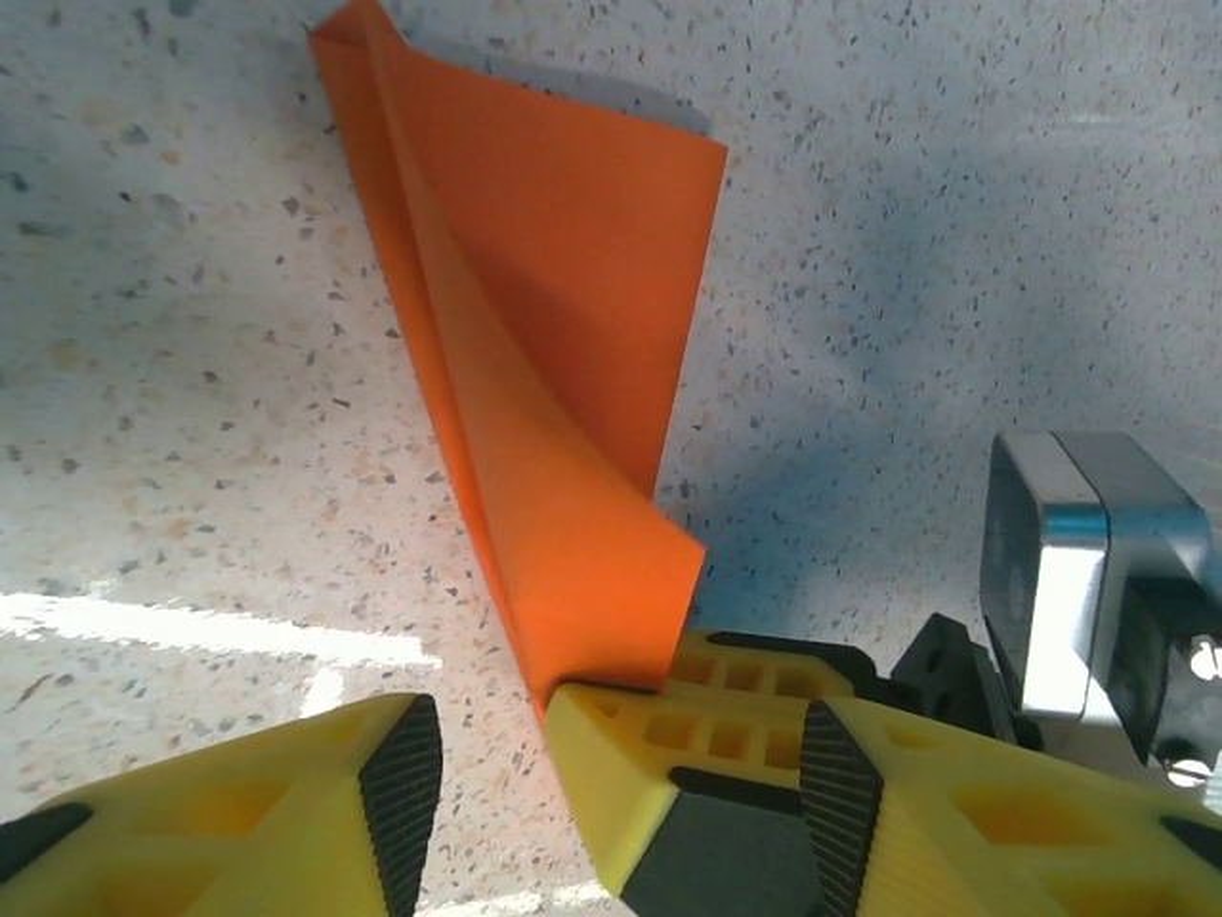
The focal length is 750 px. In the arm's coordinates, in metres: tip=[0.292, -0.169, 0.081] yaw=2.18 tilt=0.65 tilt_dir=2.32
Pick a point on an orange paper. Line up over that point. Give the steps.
Orange paper: pixel (541, 224)
Going straight down, the gripper lands at: (405, 523)
Error right in the image ≈ 0.032 m
Error up in the image ≈ 0.055 m
Image right, in the arm's axes = (cos(yaw), sin(yaw)) = (cos(2.18), sin(2.18)) = (-0.572, 0.820)
Image up, in the arm's axes = (-sin(yaw), cos(yaw)) = (-0.820, -0.572)
Move = error right × image right + error up × image up = 0.032 × (-0.572, 0.820) + 0.055 × (-0.820, -0.572) = (-0.063, -0.005) m
New position = tip + move = (0.292, -0.169) + (-0.063, -0.005) = (0.229, -0.174) m
Length of the move = √((-0.063)² + (-0.005)²) = 0.063 m
Lined up before the move (within 0.02 m)? 0.063 ≥ 0.02, so no
